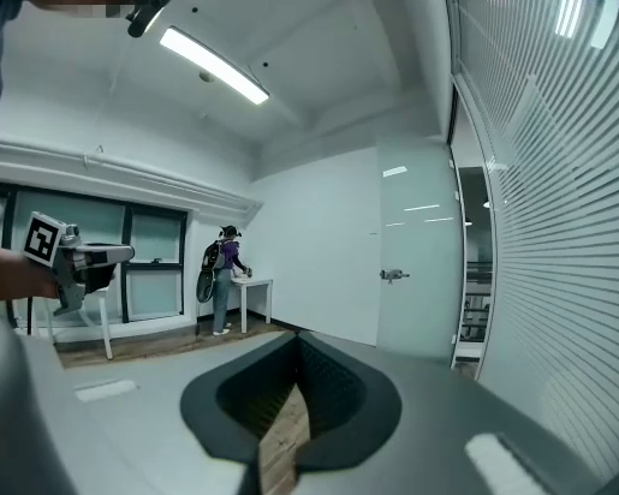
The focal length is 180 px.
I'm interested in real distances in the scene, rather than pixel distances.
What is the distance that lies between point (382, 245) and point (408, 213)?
1.313 ft

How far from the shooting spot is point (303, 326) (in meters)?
2.481

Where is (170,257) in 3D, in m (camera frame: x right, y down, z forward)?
(-2.119, 0.165, 2.337)

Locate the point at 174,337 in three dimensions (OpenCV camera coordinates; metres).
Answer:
(-1.798, 1.225, 1.951)

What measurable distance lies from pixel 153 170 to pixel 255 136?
1.823 metres

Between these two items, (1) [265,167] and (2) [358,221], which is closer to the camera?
(2) [358,221]

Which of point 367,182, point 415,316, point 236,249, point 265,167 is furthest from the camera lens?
point 265,167

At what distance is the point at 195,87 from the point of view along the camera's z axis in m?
1.604

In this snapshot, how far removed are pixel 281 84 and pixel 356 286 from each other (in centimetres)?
267.1

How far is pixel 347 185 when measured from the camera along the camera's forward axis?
6.943 feet

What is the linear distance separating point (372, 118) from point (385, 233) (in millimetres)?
1570

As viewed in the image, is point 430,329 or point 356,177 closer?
point 430,329

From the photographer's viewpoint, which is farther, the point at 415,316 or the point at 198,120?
the point at 198,120

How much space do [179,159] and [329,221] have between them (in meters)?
2.258

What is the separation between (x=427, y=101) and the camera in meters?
1.535

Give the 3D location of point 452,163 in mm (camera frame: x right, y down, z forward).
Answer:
(1396, -798, 1422)

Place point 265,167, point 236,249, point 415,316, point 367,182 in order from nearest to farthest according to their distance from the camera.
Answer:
point 415,316 < point 367,182 < point 236,249 < point 265,167

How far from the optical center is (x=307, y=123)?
2.380m

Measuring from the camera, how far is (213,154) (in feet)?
7.956

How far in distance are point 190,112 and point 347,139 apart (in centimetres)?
233.6

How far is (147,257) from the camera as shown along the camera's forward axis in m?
2.054

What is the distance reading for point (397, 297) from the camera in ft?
4.658

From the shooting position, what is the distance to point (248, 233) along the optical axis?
121.18 inches
